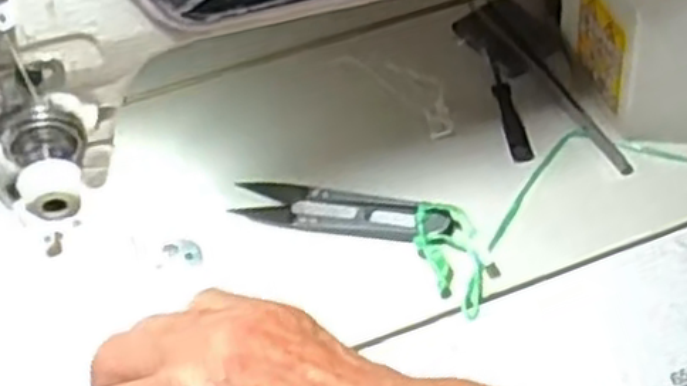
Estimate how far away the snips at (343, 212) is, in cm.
42.2
